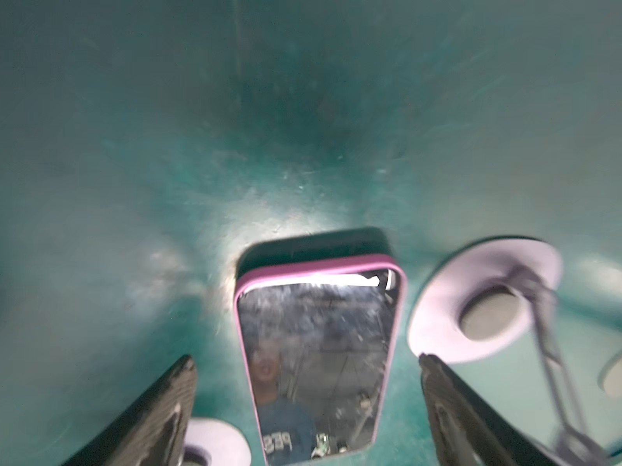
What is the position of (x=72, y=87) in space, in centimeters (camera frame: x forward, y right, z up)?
(7.1, -6.7, 3.8)

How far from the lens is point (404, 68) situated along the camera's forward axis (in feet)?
0.276

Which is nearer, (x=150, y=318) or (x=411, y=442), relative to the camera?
(x=150, y=318)

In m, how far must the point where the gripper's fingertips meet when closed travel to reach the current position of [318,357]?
0.039

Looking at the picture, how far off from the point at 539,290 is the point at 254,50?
154 mm

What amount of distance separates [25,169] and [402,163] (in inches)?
4.86

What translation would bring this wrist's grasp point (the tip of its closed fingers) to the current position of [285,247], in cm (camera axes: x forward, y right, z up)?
(1.0, -0.9, 4.2)

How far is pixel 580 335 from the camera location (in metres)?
0.180

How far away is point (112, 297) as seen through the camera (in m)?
0.103

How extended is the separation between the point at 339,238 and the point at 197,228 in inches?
2.19

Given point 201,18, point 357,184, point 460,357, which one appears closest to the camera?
point 201,18

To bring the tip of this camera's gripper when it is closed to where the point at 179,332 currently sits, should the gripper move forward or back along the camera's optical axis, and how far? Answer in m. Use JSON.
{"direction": "forward", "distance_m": 0.020}

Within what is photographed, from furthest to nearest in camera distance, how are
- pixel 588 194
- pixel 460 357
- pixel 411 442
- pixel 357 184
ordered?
pixel 411 442 → pixel 460 357 → pixel 588 194 → pixel 357 184

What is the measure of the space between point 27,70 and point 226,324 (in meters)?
0.102

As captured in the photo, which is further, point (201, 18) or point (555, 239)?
point (555, 239)

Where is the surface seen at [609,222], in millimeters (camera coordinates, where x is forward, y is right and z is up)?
(136, 153, 5)

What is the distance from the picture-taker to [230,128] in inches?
3.26

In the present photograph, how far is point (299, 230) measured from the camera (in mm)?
104

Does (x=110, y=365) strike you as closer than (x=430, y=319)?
Yes

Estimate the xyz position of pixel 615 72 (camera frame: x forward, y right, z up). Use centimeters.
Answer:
(9.9, 11.6, 5.7)

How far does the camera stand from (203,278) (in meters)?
0.106

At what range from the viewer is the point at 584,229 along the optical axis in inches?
5.29

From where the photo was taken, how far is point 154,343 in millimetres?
116

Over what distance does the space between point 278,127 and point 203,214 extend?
0.040 meters

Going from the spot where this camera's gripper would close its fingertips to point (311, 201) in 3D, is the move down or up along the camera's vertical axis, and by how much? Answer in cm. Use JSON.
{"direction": "up", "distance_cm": 5.9}

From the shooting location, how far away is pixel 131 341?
0.374ft
